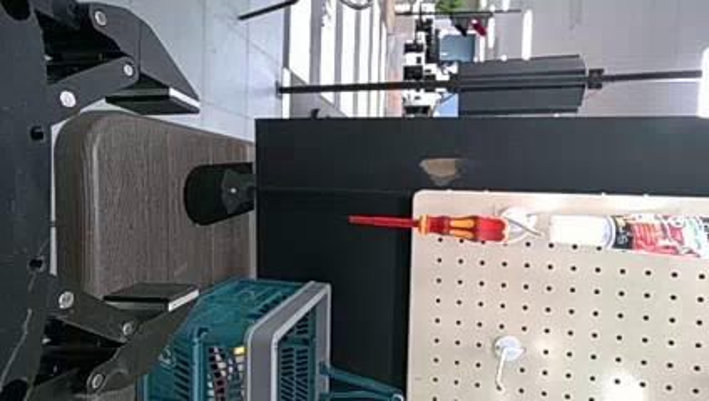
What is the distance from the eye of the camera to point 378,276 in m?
0.56

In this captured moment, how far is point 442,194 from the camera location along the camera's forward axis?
0.51 meters

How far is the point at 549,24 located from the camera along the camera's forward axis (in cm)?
406.3

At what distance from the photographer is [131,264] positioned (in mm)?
401

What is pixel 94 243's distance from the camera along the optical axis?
0.36 meters

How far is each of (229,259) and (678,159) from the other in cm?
66.2

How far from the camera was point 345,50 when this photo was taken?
3.80 m

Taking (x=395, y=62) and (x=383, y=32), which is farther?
(x=395, y=62)

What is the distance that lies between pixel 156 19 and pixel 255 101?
0.79 meters

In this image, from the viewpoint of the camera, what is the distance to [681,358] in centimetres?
45.4

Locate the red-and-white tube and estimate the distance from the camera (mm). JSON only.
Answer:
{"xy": [644, 231], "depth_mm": 370}

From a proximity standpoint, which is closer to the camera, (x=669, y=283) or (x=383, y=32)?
(x=669, y=283)

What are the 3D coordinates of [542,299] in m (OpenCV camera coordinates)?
(0.254, 0.137, 0.486)

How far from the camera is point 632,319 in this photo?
1.522 ft

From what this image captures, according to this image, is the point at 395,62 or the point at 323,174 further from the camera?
the point at 395,62

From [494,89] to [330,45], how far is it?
175.1 centimetres

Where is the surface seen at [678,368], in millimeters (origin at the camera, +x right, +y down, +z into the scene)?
(409, 215, 455)

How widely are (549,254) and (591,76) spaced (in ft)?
6.79
